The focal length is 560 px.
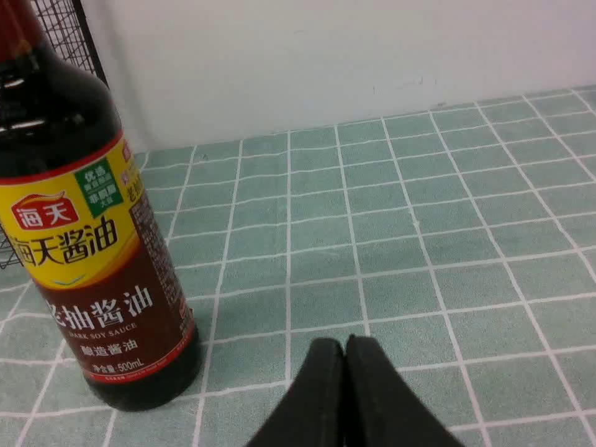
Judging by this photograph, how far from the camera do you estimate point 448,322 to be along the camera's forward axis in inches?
13.35

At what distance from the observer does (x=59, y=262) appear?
0.235 meters

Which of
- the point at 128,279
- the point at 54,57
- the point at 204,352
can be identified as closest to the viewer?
the point at 54,57

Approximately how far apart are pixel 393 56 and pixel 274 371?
13.98 inches

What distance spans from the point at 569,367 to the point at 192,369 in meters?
0.208

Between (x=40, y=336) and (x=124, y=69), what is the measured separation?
0.279 meters

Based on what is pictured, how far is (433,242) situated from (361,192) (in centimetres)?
9.1

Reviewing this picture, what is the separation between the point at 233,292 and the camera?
0.385 meters

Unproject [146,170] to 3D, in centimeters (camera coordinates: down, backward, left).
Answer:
(-5.2, -55.9, 14.9)

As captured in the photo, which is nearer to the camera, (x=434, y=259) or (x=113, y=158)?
(x=113, y=158)

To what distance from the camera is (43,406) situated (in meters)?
0.326

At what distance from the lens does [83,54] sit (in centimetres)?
51.7

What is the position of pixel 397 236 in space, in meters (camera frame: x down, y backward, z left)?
(0.009, -0.414, -0.073)

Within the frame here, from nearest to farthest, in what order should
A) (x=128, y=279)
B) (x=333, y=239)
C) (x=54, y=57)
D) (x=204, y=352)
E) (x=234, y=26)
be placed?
1. (x=54, y=57)
2. (x=128, y=279)
3. (x=204, y=352)
4. (x=333, y=239)
5. (x=234, y=26)

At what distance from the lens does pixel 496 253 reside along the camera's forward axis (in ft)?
1.263

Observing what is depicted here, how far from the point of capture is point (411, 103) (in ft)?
1.921

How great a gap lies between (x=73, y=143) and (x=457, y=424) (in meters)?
0.222

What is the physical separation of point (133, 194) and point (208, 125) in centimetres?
35.3

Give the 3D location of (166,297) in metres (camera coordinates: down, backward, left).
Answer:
(0.037, -0.284, 0.066)

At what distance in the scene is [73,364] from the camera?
35.0 cm

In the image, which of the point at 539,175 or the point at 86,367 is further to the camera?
the point at 539,175

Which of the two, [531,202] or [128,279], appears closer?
[128,279]

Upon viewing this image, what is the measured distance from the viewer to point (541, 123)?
0.529 m
